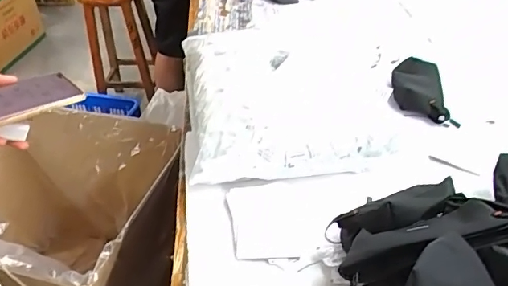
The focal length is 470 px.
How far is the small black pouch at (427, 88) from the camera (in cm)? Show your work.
Opposite edges: (410, 56), (436, 123)
Actual span: about 14.9 cm
Apparent span = sqrt((436 - 410)^2 + (123 - 56)^2) = 72 px
Depth = focal length * actual span / apparent span = 470 * 14.9 / 72 = 97.3 cm
